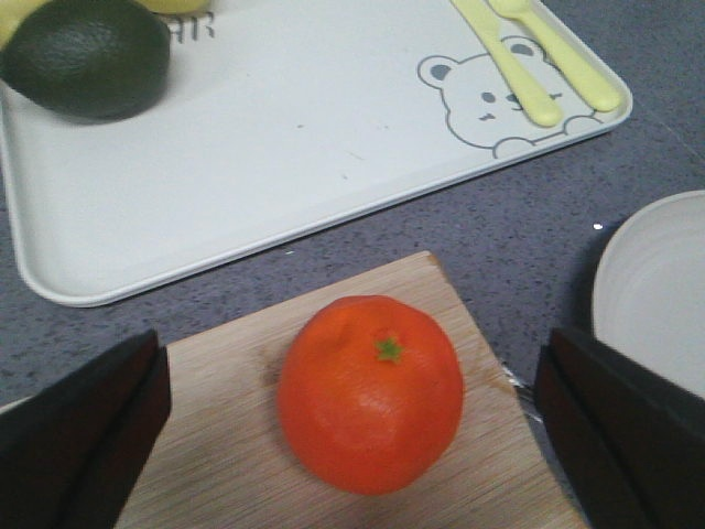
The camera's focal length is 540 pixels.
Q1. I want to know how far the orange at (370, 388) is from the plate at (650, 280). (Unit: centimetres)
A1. 20.2 cm

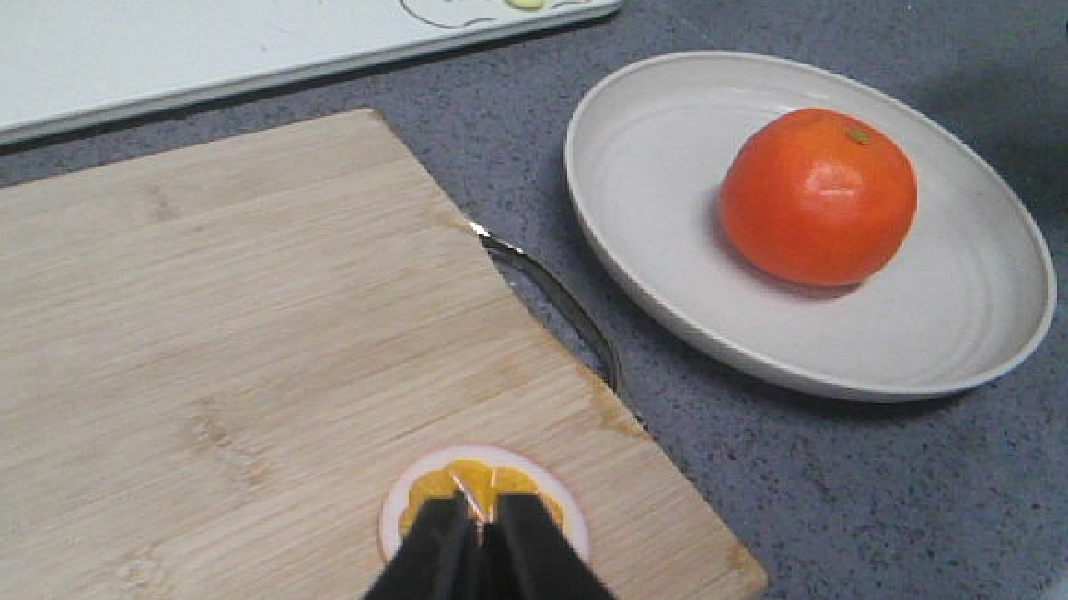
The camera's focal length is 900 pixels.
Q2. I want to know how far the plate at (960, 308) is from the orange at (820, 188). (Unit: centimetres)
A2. 9.4 cm

